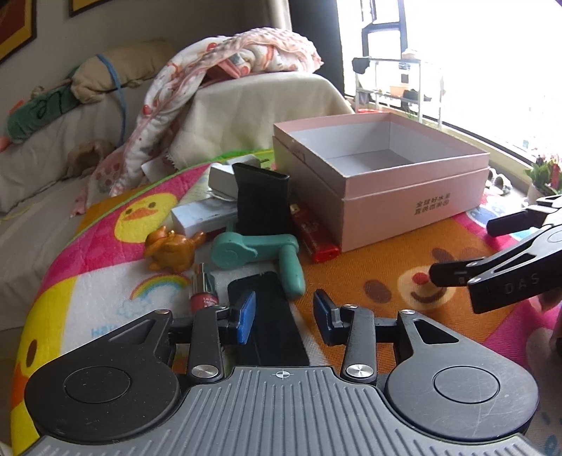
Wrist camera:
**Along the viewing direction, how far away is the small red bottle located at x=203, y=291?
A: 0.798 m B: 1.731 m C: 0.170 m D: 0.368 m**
C: 0.170 m

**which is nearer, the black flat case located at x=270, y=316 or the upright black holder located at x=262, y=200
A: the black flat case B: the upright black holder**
A: the black flat case

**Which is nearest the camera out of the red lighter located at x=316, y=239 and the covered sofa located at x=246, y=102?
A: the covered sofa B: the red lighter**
B: the red lighter

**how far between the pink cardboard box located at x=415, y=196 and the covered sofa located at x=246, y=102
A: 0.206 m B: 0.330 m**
B: 0.330 m

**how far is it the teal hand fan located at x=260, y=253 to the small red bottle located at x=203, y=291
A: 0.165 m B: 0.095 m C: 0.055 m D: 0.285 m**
C: 0.055 m

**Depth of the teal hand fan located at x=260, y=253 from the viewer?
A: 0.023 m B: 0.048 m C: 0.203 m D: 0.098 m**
C: 0.203 m

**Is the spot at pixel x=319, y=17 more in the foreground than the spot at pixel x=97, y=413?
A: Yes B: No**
B: No

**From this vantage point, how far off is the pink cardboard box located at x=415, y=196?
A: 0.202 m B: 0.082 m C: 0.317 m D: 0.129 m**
A: 0.202 m

